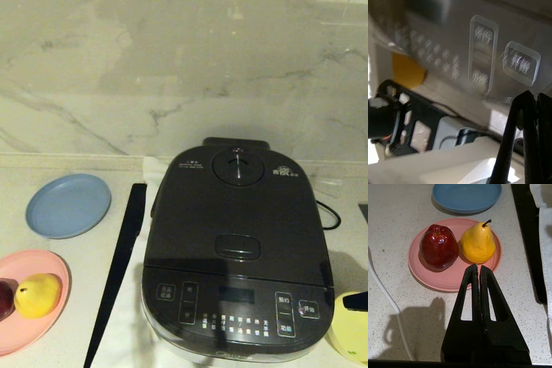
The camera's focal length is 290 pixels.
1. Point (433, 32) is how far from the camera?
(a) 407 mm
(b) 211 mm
b
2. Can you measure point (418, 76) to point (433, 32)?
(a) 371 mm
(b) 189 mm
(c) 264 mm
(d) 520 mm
a
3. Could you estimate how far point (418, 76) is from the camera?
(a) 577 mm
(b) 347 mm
a
